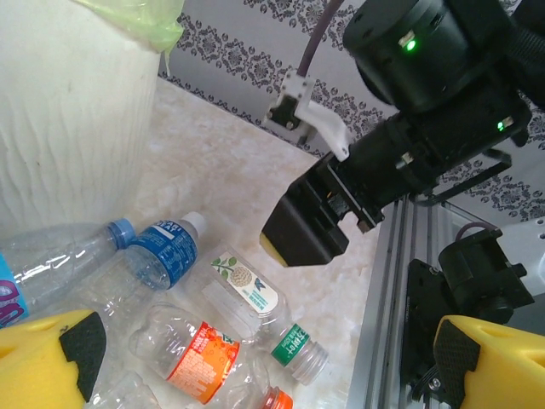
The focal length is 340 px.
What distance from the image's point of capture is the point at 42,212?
1.027ft

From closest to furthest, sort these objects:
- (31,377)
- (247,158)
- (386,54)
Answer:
(31,377)
(386,54)
(247,158)

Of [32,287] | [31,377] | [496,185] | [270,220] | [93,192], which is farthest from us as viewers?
[496,185]

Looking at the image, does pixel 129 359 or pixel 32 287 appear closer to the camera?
pixel 32 287

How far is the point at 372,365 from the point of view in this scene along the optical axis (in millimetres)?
384

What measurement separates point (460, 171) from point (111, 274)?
61.4cm

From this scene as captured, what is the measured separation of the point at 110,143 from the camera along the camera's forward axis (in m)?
0.304

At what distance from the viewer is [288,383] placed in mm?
341

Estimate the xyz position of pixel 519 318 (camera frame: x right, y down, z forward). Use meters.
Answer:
(0.391, 0.171, 0.512)

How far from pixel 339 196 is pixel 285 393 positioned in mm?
219

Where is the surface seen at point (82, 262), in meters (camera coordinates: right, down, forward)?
(-0.183, 0.055, 0.330)

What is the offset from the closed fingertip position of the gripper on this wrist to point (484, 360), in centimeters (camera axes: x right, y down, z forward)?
(4.9, 0.0, -1.9)

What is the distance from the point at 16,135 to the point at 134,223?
0.615 ft

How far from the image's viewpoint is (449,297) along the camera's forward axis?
1.322 ft

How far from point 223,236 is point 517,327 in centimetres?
45.9

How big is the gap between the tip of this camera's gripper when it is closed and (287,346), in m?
0.249

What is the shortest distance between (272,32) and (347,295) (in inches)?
18.82

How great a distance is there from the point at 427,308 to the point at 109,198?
40.5 cm

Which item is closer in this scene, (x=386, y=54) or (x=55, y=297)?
(x=386, y=54)

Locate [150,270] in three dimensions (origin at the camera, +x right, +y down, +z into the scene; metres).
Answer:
(-0.117, 0.064, 0.336)

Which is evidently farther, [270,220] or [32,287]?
[32,287]

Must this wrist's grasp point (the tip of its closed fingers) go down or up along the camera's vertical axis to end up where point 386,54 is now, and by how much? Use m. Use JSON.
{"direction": "up", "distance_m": 0.117}

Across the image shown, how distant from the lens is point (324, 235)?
0.242m

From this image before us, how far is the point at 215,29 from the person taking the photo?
2.123 ft

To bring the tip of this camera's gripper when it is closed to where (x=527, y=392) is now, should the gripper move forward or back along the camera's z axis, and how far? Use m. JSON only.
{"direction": "back", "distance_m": 0.030}

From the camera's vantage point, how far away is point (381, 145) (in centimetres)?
23.8

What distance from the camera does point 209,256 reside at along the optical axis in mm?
353
